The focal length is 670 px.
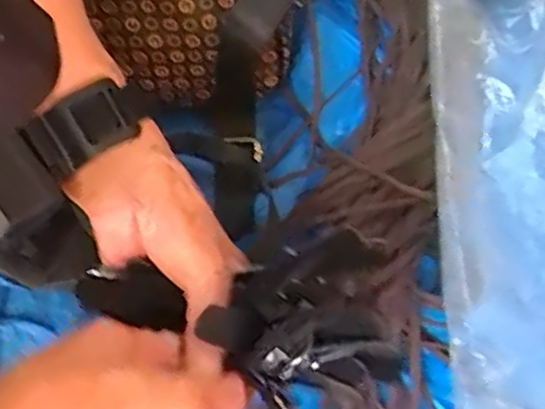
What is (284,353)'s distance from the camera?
0.313 meters

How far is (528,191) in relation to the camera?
469 mm

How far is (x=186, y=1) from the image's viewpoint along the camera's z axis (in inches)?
17.84

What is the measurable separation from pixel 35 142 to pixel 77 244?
13.4 cm

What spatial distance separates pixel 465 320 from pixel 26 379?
28.2 centimetres

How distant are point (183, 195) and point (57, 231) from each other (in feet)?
0.474

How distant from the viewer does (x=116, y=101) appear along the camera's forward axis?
34.3 cm

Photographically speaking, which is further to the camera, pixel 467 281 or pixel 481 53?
pixel 481 53

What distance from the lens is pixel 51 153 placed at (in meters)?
0.333

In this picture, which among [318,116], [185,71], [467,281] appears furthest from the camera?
[318,116]

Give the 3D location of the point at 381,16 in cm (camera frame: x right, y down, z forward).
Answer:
(9.5, -16.4, 58.1)

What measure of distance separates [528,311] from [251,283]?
0.196 meters

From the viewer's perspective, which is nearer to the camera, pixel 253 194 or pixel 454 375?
pixel 454 375

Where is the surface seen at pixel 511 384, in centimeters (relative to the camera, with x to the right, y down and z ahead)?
(14.7, 11.0, 43.5)

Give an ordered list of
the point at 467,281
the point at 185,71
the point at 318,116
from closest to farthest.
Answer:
the point at 467,281, the point at 185,71, the point at 318,116

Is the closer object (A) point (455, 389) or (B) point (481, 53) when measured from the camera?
(A) point (455, 389)

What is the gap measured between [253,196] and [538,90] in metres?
0.226

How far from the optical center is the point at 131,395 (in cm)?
26.5

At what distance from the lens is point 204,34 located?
1.553 feet

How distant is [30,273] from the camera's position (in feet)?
1.515

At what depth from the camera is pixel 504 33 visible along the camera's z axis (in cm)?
56.7

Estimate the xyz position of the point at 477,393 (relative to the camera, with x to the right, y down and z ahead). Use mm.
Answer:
(129, 119, 447)

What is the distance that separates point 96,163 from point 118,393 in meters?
0.126
